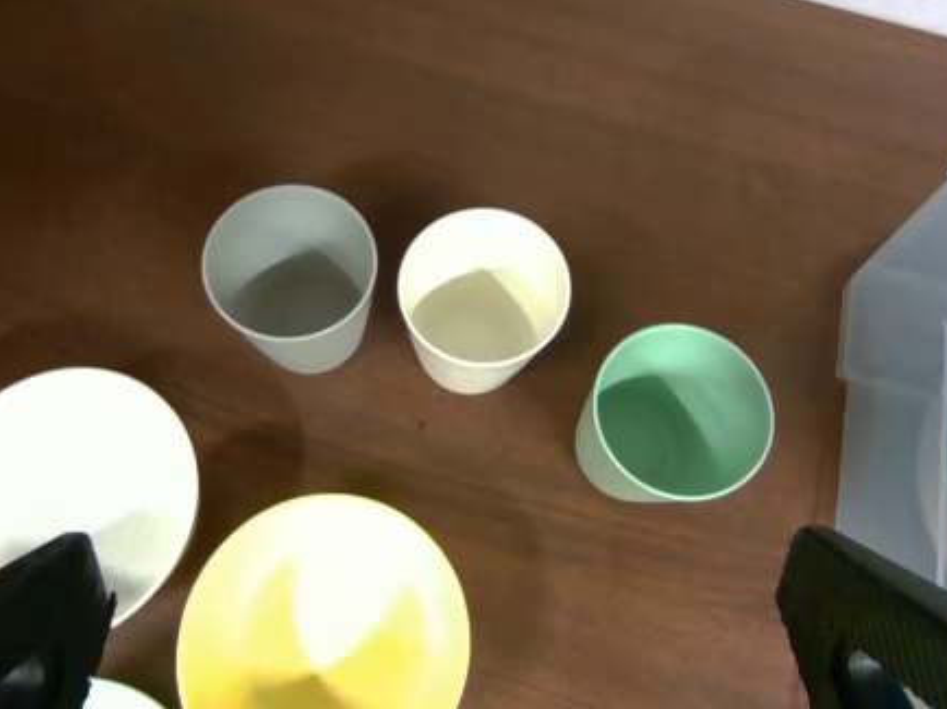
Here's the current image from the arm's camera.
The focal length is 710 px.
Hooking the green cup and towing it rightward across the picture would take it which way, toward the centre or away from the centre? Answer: away from the centre
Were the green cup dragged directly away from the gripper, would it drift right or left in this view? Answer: right
